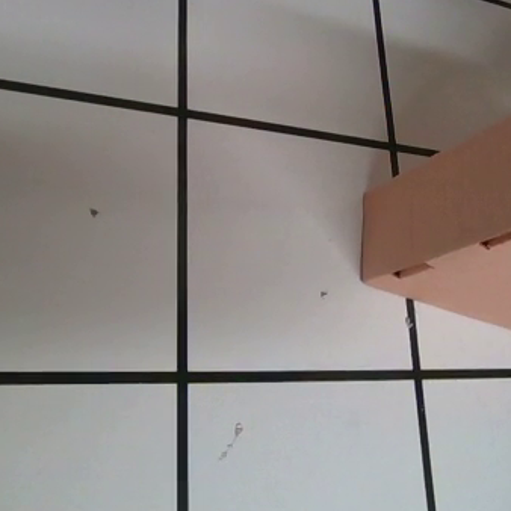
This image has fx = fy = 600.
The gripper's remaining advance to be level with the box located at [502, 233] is 8.9 centimeters.
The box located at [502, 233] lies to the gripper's right.
